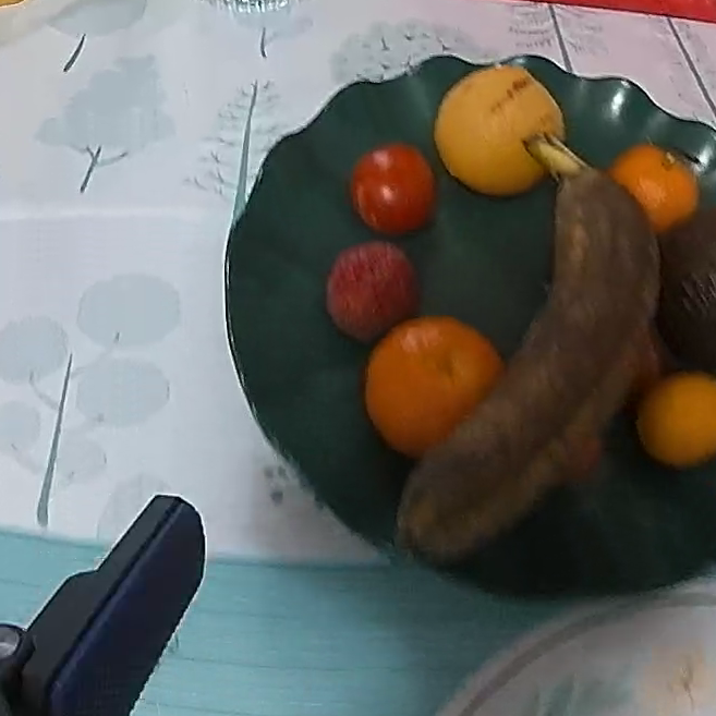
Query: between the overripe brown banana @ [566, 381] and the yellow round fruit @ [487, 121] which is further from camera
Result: yellow round fruit
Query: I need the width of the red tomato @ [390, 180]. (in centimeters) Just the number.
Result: 3.3
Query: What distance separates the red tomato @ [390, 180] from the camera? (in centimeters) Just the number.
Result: 25.2
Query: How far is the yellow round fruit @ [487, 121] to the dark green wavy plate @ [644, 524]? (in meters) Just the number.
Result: 0.159
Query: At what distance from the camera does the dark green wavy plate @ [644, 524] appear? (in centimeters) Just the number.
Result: 21.5
